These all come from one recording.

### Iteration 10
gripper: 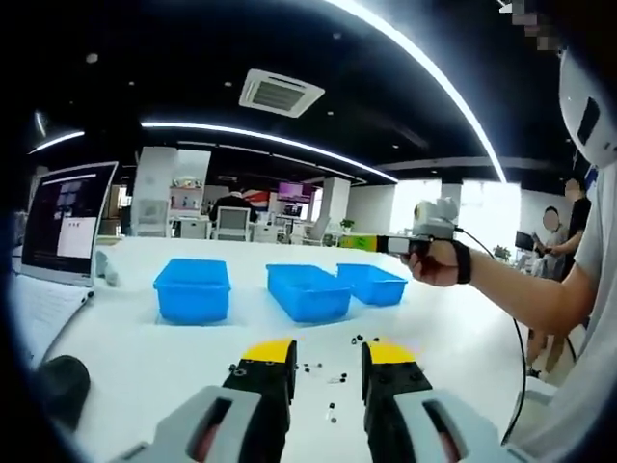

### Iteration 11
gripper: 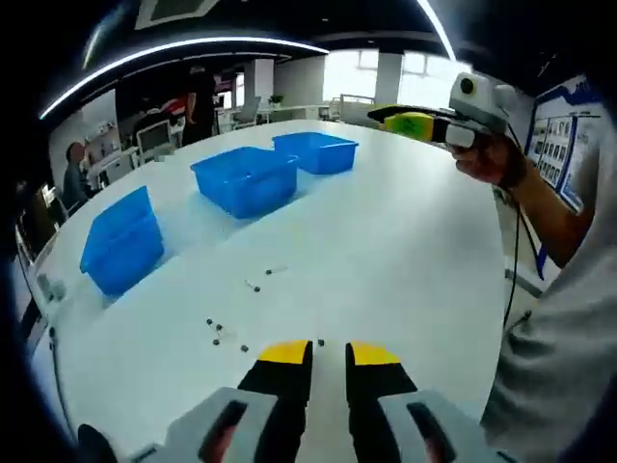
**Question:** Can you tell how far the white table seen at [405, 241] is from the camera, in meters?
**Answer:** around 0.23 meters

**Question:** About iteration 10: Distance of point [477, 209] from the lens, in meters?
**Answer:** around 3.61 meters

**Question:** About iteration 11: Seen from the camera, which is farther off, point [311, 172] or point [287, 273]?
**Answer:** point [311, 172]

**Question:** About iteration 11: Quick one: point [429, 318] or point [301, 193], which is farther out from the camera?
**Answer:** point [301, 193]

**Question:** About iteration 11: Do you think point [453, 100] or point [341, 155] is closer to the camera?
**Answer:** point [453, 100]

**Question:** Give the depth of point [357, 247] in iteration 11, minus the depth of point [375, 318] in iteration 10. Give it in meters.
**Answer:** -0.14 meters

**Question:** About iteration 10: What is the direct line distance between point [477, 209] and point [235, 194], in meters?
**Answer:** around 4.87 meters

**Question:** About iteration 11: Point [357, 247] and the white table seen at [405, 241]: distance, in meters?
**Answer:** around 0.06 meters

